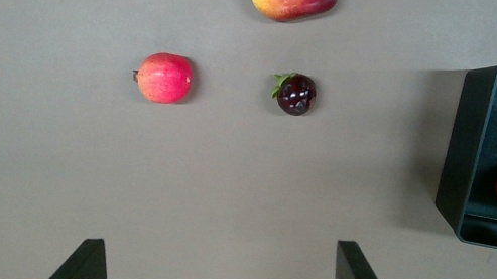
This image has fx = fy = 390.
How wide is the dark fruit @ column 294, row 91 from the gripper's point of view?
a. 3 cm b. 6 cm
b
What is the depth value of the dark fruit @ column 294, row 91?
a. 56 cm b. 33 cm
a
